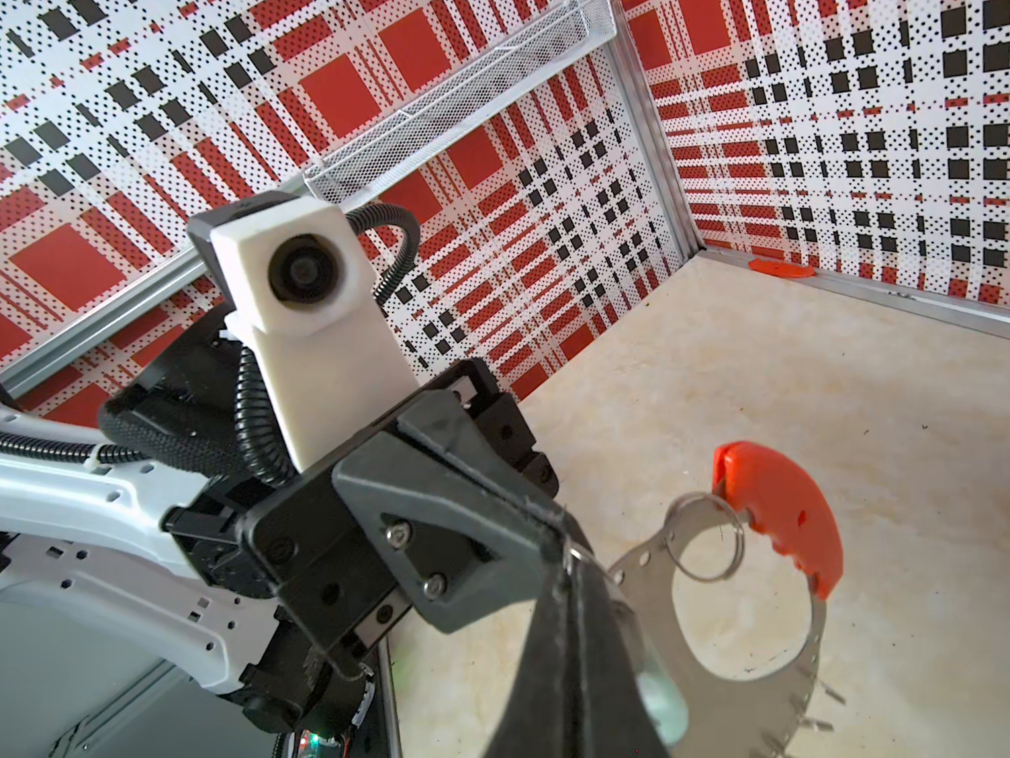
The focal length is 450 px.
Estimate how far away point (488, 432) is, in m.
0.191
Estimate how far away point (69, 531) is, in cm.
26.6
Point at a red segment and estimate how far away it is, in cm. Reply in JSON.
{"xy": [60, 261], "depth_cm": 51.8}
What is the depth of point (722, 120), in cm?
66.8
